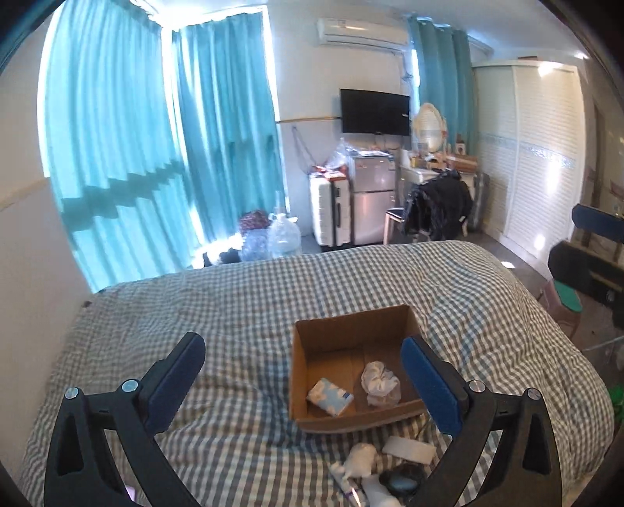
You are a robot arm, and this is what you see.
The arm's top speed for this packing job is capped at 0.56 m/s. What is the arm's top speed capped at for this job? The arm's top speed is capped at 0.56 m/s.
Is the checked bed cover located at (234,304) nearer to the camera than the white suitcase located at (332,213), or the other way round? Answer in JSON. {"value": "checked bed cover"}
What's the camera's distance to the white flat box located at (408,449) (metres)? Answer in JSON. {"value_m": 0.24}
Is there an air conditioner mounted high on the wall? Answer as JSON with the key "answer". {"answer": "yes"}
camera to pixel (284,68) distance pls
(in metres) Answer in JSON. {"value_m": 1.61}
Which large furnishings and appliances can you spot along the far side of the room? Curtains, air conditioner, TV, fridge, wardrobe
depth from camera for the blue-white tissue pack located at (330,397)
(in metres) Answer in JSON. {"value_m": 0.38}
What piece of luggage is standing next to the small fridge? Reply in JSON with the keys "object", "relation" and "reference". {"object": "white suitcase", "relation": "next to", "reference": "small fridge"}
